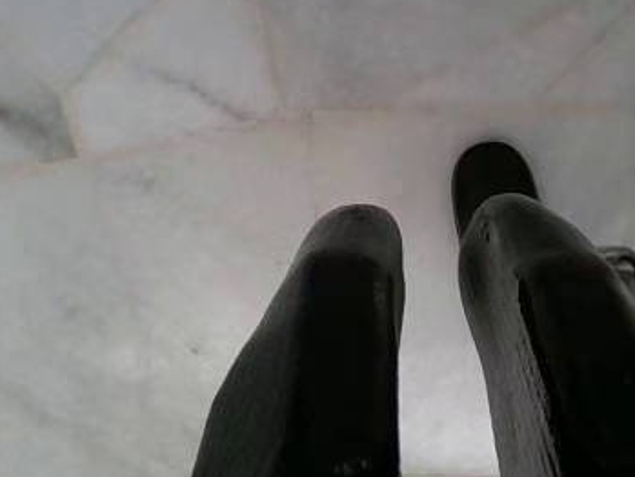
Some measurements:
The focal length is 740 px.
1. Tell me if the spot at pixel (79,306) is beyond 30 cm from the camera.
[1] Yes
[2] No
1
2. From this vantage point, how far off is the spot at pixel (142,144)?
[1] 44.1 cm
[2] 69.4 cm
2
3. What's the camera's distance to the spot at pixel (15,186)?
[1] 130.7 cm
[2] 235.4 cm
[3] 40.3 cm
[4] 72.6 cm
4
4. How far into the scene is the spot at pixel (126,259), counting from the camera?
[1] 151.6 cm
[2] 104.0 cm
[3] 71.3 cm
3
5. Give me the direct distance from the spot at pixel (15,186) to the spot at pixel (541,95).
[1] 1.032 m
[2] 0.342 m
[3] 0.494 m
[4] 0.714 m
3
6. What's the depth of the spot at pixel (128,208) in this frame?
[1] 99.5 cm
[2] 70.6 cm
2
